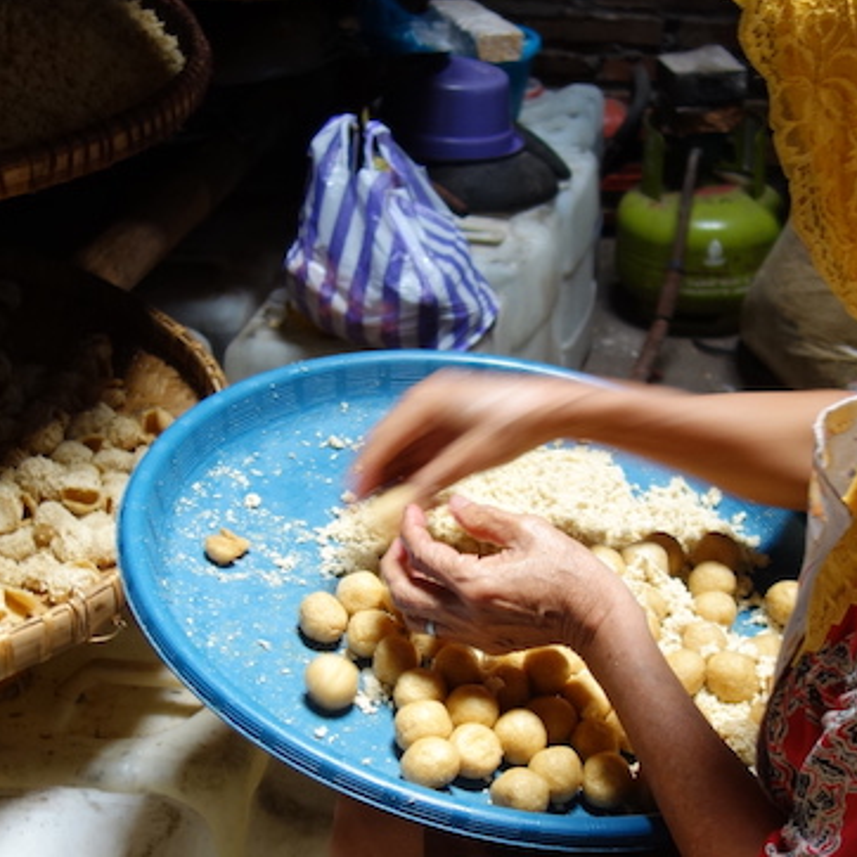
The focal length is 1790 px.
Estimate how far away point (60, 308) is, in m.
1.97
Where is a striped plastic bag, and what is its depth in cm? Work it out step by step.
Position in the image: (382, 249)
Edge pixels: (316, 133), (441, 349)
Size in pixels = sqrt((441 - 316)**2 + (349 - 133)**2) = 250 px
Physical size ~ 31.0 cm
Distance = focal length * physical size / size in pixels = 1790 * 31.0 / 250 = 222.0 cm
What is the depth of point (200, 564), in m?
1.52
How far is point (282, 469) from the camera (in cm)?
165.1
